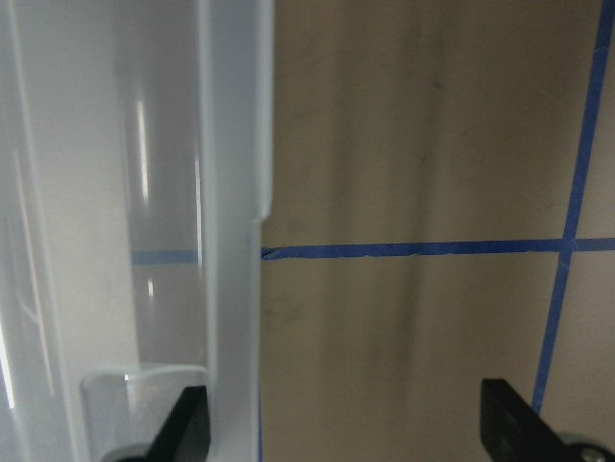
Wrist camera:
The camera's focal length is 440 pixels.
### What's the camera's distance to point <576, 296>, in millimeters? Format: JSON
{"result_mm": 348}

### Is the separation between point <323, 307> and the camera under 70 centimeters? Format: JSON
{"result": true}

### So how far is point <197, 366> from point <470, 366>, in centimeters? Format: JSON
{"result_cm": 21.8}

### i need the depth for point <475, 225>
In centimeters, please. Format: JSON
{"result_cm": 32.5}

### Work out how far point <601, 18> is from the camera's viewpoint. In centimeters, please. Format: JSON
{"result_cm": 28.6}

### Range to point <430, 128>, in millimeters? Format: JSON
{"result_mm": 301}

